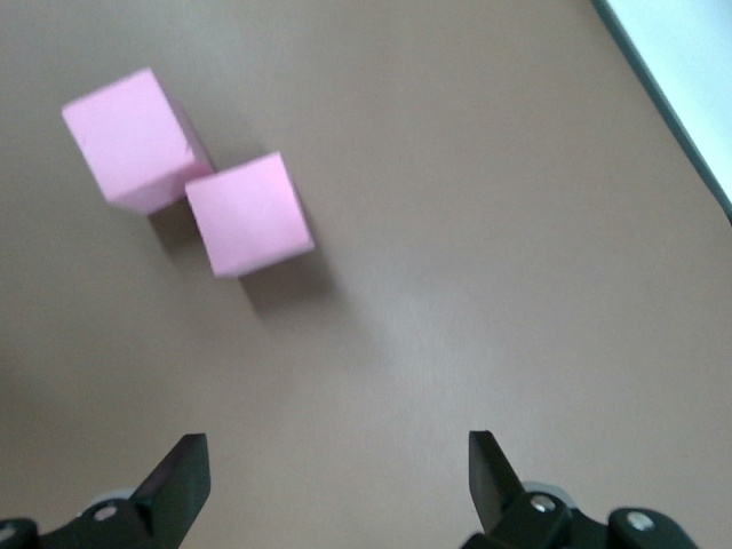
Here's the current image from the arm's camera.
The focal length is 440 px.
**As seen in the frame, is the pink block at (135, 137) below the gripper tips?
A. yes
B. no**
B. no

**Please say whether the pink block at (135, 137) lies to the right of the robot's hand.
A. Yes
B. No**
B. No

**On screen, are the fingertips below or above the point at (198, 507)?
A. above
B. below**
A. above

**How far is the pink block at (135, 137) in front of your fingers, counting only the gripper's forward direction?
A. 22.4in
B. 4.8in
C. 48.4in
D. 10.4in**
B. 4.8in

